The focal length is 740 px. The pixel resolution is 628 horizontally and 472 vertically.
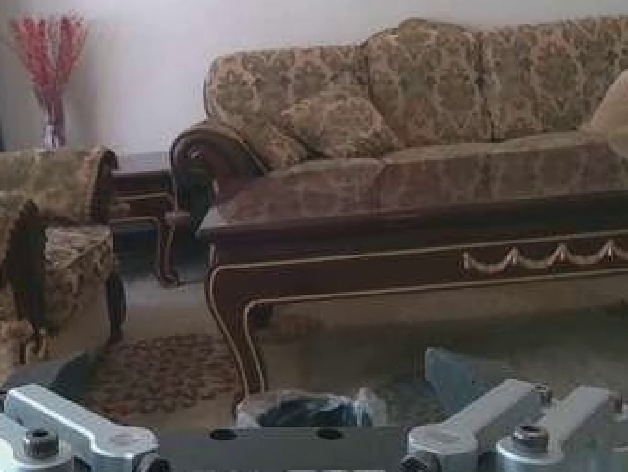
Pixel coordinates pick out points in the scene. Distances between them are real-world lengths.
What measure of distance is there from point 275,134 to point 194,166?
1.280 feet

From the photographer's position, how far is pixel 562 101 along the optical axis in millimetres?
3368

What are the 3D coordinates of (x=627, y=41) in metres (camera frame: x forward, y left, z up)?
(3.376, -1.376, 0.864)

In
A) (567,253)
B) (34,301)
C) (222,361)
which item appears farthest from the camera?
(222,361)

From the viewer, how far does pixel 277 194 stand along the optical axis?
204.8cm

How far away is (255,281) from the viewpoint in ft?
5.689

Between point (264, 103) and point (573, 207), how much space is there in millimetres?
1881

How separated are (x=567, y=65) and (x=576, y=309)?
1377 mm

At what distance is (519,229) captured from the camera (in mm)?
1734

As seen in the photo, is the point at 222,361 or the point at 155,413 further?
the point at 222,361

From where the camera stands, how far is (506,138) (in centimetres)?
339.7

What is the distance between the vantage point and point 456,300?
261.9 centimetres

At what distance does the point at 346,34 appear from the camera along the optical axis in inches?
142.34

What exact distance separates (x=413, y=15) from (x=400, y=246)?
7.226 ft

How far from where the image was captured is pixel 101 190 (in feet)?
7.542

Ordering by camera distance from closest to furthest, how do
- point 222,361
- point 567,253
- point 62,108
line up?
1. point 567,253
2. point 222,361
3. point 62,108

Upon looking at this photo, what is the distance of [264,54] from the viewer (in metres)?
3.361

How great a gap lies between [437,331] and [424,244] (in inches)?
26.35

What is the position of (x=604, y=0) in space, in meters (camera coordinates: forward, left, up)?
(3.644, -1.389, 1.135)

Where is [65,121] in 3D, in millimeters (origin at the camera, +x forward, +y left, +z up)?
(3622, 1272, 586)

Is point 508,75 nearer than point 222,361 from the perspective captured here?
No

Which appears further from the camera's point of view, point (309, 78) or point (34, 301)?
point (309, 78)

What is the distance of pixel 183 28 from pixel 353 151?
45.63 inches
